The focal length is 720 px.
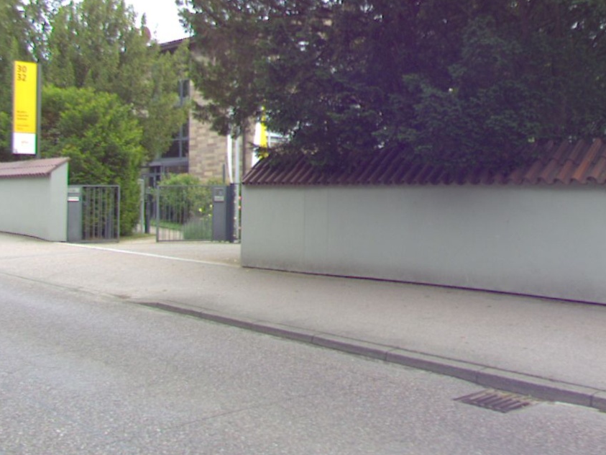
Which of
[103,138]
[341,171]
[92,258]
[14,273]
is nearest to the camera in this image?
[341,171]

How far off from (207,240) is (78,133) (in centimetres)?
486

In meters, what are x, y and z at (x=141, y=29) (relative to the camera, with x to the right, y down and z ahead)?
(-5.75, -6.96, 26.60)

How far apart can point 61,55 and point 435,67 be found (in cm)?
1953

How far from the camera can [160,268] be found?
14.4m

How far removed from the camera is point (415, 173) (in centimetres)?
1025

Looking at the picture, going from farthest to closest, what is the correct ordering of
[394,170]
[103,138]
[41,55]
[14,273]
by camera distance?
[41,55] → [103,138] → [14,273] → [394,170]

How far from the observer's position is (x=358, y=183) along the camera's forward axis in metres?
11.0

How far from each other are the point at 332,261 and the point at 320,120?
7.29 ft

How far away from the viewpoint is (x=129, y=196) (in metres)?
24.3

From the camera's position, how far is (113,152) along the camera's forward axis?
74.0ft

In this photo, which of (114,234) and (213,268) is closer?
(213,268)

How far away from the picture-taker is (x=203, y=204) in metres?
32.5

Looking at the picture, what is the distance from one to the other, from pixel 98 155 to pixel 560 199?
16785mm

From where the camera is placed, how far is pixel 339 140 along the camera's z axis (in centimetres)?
1137

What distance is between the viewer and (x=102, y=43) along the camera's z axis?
83.5 feet

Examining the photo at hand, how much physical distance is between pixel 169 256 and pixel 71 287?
521 centimetres

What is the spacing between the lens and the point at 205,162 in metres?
36.2

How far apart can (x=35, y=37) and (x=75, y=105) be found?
18.4ft

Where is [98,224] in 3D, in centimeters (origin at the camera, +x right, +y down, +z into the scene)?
(-606, -13, 2301)

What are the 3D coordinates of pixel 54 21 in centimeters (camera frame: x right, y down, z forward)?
(-935, -764, 2854)

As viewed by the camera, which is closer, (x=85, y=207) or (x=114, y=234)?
(x=85, y=207)

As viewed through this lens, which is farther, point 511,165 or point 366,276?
point 366,276
